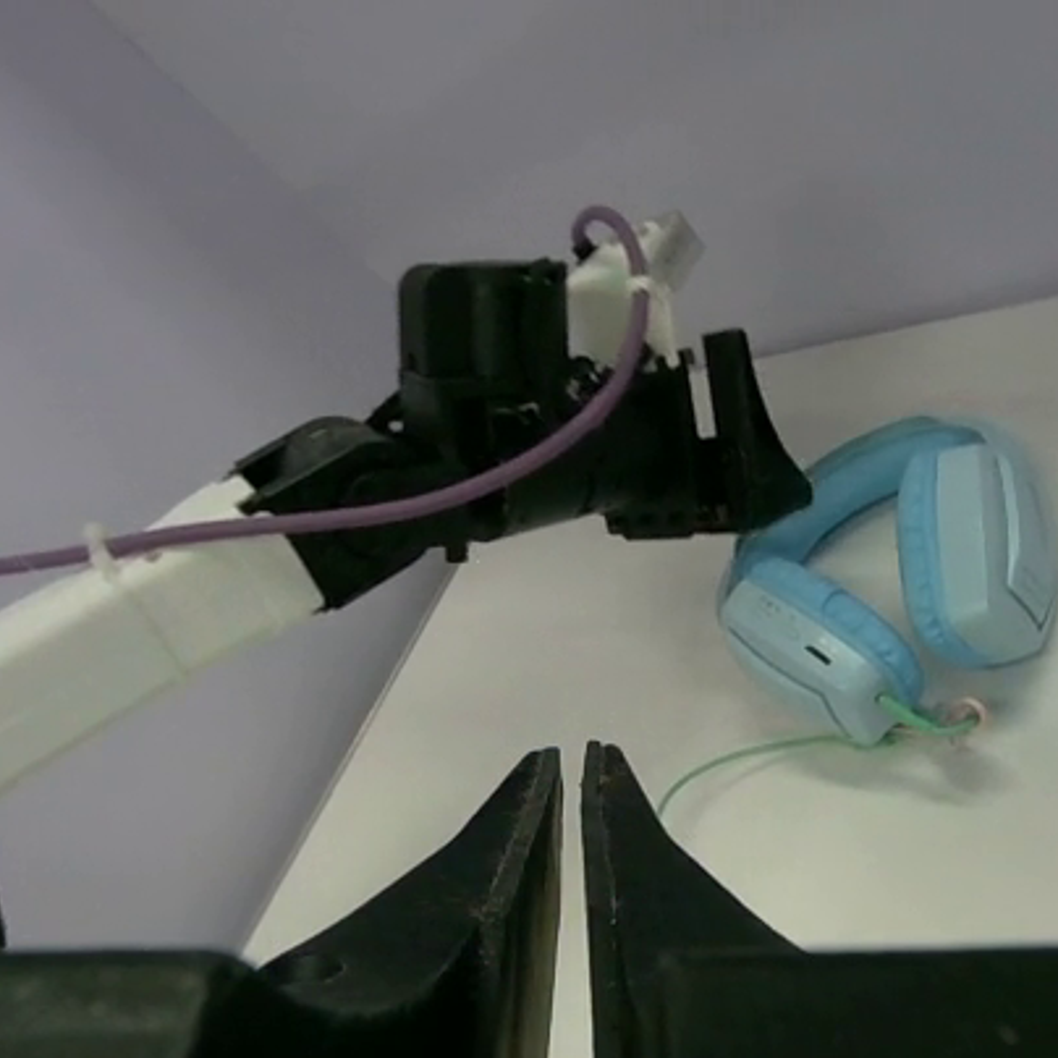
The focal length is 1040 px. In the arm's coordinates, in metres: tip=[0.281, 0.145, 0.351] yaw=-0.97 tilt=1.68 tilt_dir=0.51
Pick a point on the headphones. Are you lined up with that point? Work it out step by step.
Headphones: pixel (975, 532)
Going straight down, the gripper lands: below the picture
Error right in the picture ≈ 0.035 m
Error up in the picture ≈ 0.289 m
Picture right, in the arm's axes = (cos(yaw), sin(yaw)) = (cos(-0.97), sin(-0.97)) = (0.565, -0.825)
Picture up, in the arm's axes = (-sin(yaw), cos(yaw)) = (0.825, 0.565)
Move = error right × picture right + error up × picture up = 0.035 × (0.565, -0.825) + 0.289 × (0.825, 0.565) = (0.258, 0.134) m
New position = tip + move = (0.281, 0.145) + (0.258, 0.134) = (0.539, 0.279) m
Length of the move = √(0.258² + 0.134²) = 0.291 m
Lined up (within 0.02 m)? 0.291 ≥ 0.02, so no
